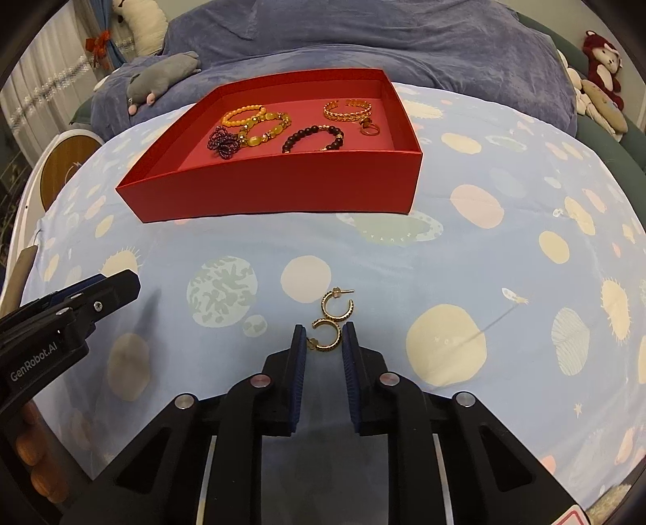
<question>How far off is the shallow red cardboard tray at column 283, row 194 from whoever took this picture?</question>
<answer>around 15.9 cm</answer>
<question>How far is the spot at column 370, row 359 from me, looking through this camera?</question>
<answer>around 9.4 cm</answer>
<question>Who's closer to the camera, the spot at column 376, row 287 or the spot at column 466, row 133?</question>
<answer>the spot at column 376, row 287</answer>
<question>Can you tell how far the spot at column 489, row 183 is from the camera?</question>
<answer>around 17.9 cm</answer>
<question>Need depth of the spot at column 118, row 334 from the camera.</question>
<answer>around 13.5 cm</answer>
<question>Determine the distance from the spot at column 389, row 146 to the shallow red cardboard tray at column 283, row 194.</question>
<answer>around 12.2 cm</answer>
